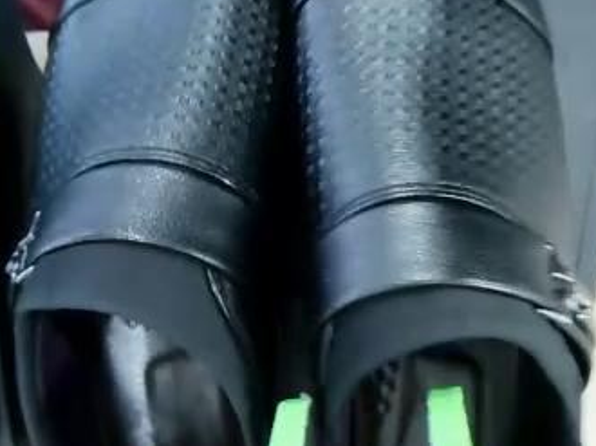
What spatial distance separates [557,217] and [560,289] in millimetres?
23

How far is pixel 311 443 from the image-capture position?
0.131 meters

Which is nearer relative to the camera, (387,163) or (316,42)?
(387,163)

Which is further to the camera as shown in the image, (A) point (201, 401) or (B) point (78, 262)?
(A) point (201, 401)

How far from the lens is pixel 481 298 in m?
0.125

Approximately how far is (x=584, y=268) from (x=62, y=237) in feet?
0.594

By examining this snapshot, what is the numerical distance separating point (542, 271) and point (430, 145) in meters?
0.039

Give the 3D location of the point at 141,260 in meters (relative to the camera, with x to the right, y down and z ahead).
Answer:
(-0.036, 0.008, 0.149)

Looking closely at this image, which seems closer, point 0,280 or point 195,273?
point 195,273

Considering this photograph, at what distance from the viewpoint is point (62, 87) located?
0.624ft

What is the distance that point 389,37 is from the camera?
16.5 centimetres

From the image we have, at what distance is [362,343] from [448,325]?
0.68 inches

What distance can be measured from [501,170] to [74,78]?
125 mm

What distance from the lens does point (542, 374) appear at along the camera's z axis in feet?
0.436

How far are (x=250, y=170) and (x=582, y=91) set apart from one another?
12.9 cm

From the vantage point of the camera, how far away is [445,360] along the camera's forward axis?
145 millimetres

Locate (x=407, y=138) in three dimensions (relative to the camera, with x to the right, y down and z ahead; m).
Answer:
(0.025, -0.020, 0.151)

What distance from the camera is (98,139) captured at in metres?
0.171

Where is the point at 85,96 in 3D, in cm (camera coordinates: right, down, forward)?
(-6.2, -3.7, 18.2)

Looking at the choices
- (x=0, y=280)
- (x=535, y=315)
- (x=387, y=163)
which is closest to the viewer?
(x=535, y=315)

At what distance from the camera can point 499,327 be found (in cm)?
12.4

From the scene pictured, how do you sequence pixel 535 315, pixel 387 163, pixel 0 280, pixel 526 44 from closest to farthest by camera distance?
pixel 535 315 → pixel 387 163 → pixel 526 44 → pixel 0 280

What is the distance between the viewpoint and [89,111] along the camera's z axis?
17.8 cm
